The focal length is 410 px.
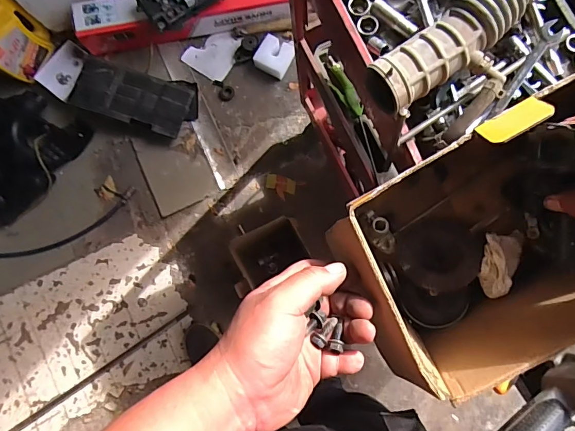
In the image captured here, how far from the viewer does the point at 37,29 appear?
1439 millimetres

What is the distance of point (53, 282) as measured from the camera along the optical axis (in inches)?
53.34

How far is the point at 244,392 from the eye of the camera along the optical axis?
0.283 meters

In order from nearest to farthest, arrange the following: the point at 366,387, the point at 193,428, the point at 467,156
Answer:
the point at 193,428
the point at 467,156
the point at 366,387

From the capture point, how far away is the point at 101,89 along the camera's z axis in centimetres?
133.7

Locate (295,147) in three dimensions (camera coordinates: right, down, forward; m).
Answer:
(0.031, -0.229, 1.385)

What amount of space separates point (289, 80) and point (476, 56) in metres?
0.972

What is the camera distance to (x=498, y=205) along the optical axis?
0.493 meters

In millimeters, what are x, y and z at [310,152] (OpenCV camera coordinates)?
(79, -211, 1374)

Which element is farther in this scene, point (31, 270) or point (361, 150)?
point (31, 270)

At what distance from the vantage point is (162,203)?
1.377m

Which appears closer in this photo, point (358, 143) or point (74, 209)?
point (358, 143)

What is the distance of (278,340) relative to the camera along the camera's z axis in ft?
0.941

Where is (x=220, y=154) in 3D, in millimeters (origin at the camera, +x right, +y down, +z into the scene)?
(-222, -204, 1397)

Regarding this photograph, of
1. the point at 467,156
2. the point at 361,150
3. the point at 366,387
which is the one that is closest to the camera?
the point at 467,156

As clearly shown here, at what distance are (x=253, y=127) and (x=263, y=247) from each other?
430mm

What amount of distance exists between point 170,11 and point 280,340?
4.152 ft

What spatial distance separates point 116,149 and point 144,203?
0.691ft

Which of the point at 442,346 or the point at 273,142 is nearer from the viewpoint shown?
the point at 442,346

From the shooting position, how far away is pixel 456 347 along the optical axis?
41.2 cm

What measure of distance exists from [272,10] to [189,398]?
1376mm

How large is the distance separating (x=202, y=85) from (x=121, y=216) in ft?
1.683

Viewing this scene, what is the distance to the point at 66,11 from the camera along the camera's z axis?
4.524 ft
